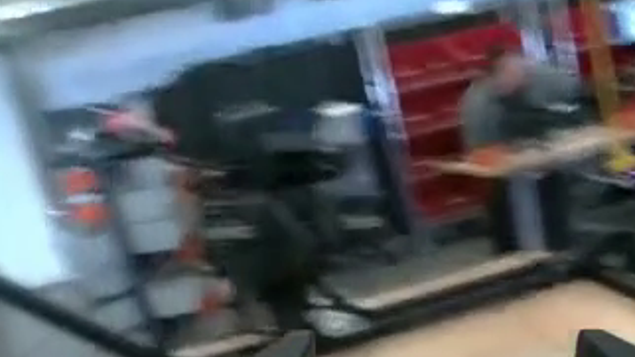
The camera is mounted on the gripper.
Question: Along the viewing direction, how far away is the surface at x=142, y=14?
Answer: 16.3 feet.

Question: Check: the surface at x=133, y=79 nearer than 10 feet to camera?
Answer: No.

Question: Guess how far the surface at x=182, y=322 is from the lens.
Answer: 9.9 feet.

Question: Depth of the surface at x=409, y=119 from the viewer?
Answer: 15.1 feet.

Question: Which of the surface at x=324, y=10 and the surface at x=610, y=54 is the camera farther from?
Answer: The surface at x=324, y=10.

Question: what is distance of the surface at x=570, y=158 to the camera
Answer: 8.7 feet.

